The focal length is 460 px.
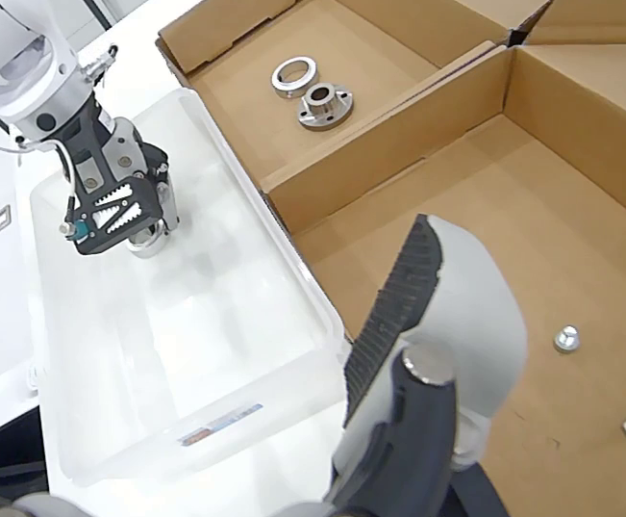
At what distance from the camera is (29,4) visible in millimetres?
263

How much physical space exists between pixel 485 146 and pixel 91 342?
39.3 cm

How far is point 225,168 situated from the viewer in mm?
477

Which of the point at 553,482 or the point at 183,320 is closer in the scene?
the point at 553,482

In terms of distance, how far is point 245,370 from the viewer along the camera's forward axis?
37.2cm

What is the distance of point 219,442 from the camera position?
0.325 meters

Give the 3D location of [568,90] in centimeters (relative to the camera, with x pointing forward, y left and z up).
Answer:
(35.3, -17.0, 11.5)

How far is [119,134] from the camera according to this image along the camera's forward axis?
1.184 feet

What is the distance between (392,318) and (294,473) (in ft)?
0.890

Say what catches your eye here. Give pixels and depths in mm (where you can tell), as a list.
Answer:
- tray (208, 437): 307 mm
- flanged hub (322, 104): 458 mm
- flat ring (292, 74)

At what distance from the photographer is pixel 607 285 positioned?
0.341m

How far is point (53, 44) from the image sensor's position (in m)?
0.295

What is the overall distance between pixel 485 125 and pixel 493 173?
0.167 ft

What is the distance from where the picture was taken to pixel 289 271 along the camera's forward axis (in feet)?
1.317

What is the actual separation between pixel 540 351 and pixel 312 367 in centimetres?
14.9

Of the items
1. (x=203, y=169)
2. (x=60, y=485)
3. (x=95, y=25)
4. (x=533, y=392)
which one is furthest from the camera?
(x=95, y=25)

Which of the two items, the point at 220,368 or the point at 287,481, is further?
the point at 220,368

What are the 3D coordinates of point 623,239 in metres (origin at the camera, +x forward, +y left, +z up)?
(0.352, -0.199, 0.013)
